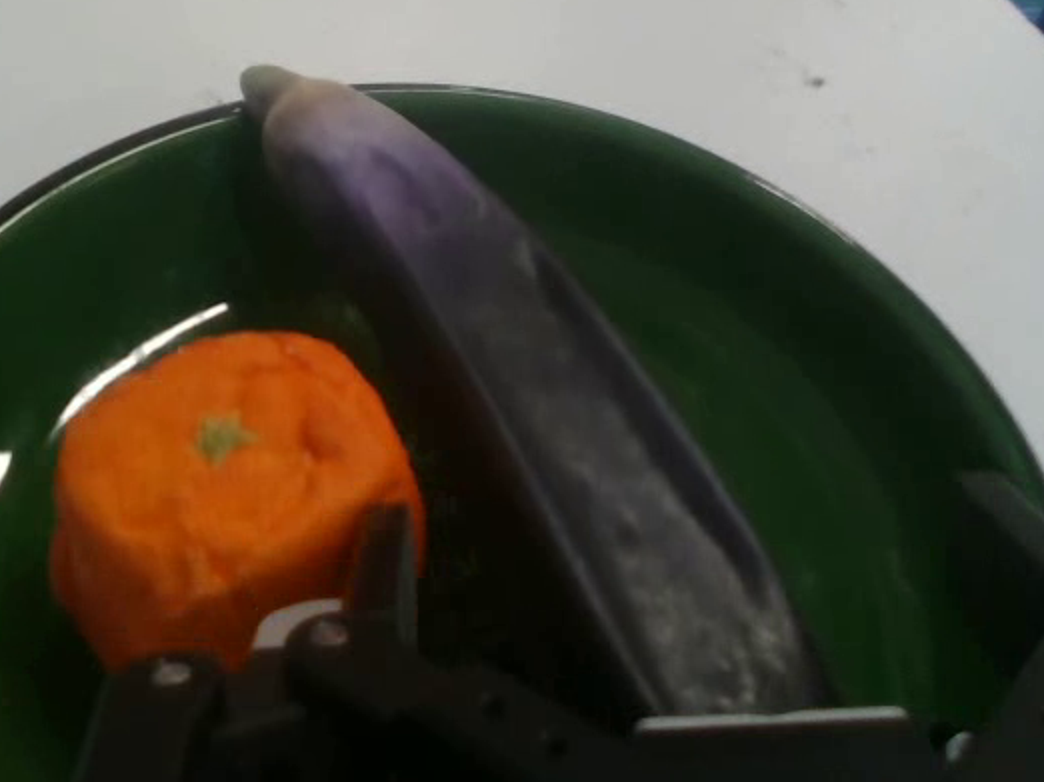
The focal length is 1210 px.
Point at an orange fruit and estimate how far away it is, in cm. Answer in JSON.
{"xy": [233, 513], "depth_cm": 18.4}
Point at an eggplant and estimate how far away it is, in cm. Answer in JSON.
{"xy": [511, 385], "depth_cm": 20.5}
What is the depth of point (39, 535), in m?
0.228
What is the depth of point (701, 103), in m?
0.340
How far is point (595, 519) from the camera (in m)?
0.194
